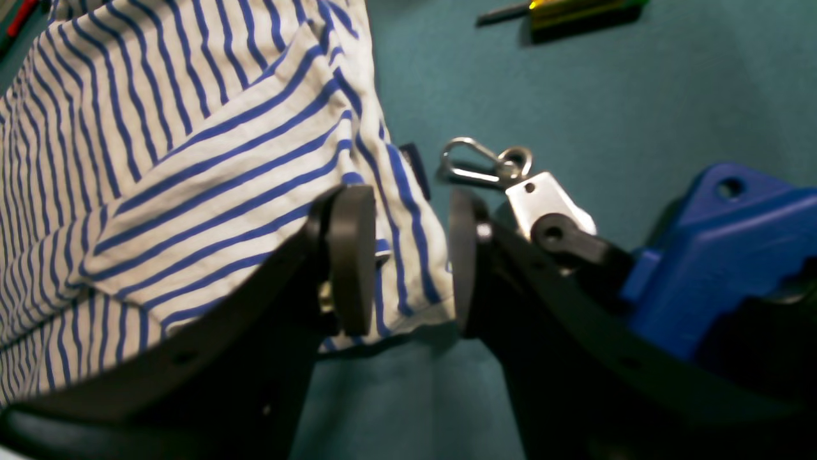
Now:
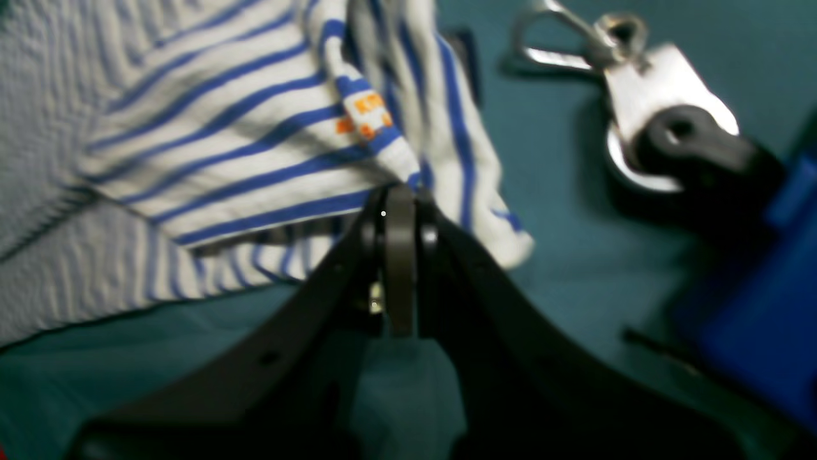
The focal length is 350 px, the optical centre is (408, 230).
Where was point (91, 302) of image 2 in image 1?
hidden
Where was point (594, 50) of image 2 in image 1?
[499, 170]
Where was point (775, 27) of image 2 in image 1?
[619, 152]
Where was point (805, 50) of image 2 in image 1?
[642, 167]
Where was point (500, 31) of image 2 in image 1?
[431, 155]
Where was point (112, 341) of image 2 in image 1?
hidden
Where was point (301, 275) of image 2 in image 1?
hidden
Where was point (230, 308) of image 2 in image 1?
hidden
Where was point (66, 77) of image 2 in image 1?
[74, 189]
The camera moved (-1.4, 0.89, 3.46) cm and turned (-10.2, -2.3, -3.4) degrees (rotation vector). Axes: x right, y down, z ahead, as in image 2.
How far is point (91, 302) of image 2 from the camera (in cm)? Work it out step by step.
In image 1: hidden, so can't triangulate
Depth ~ 23.3 cm
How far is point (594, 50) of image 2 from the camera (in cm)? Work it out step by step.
In image 1: (499, 170)
Lens distortion: small
Without the rotation = (499, 170) rotated by (10.2, 2.3, 3.4) degrees = (524, 108)
Disparity in x = 524 - 594 = -70 px
Pixels from centre = 524 - 408 = 116 px
Depth = (focal length * move right - pixels from centre * move ahead) / disparity = (350 * (-1.4) - 116 * 3.46) / (-70) = (-490 - 401.36) / (-70) = -891.36 / (-70) = 12.7 cm
